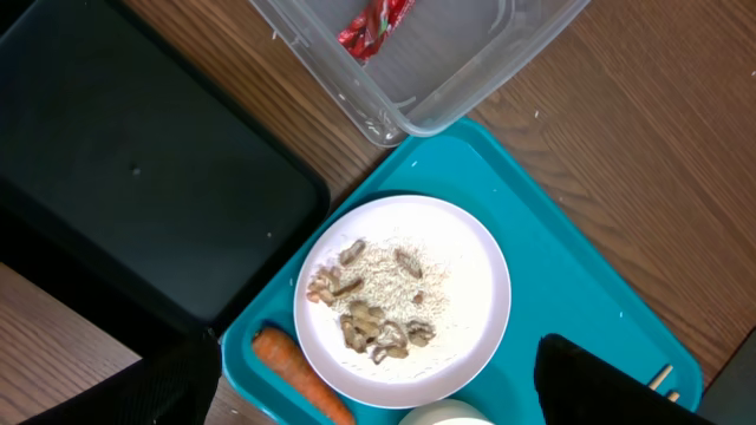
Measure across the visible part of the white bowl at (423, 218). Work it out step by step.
Physical span: about 18.6 cm
Opposite edges: (294, 302), (509, 302)
Span in pixels = 509 - 294 = 215 px
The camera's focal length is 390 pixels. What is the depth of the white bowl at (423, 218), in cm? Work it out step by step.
Distance = focal length * physical span / span in pixels = 390 * 18.6 / 215 = 33.7 cm
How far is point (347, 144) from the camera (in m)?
0.323
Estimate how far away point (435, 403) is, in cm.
34.3
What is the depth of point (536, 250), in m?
0.358
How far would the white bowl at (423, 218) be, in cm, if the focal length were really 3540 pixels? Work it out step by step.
Distance = focal length * physical span / span in pixels = 3540 * 18.6 / 215 = 306.3 cm
